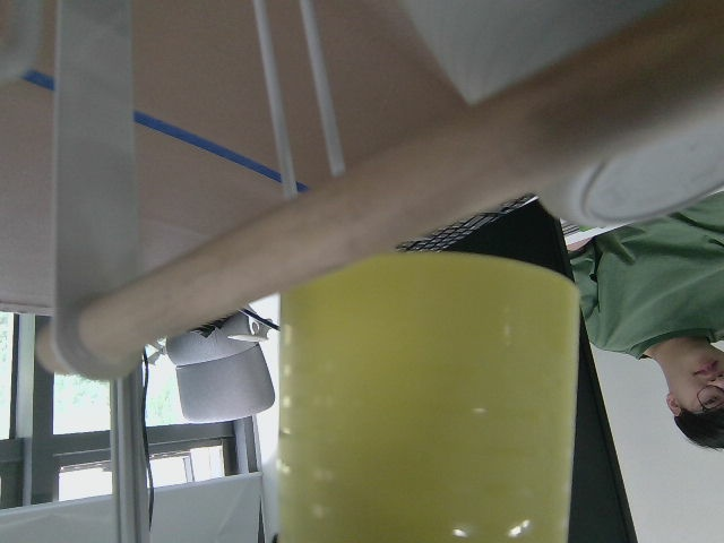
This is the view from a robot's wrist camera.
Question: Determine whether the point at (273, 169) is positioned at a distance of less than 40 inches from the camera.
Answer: yes

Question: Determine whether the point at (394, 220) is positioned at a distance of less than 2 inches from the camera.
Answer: no

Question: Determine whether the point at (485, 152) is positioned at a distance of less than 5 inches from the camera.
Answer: yes

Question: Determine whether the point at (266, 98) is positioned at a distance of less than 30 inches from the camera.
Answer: yes

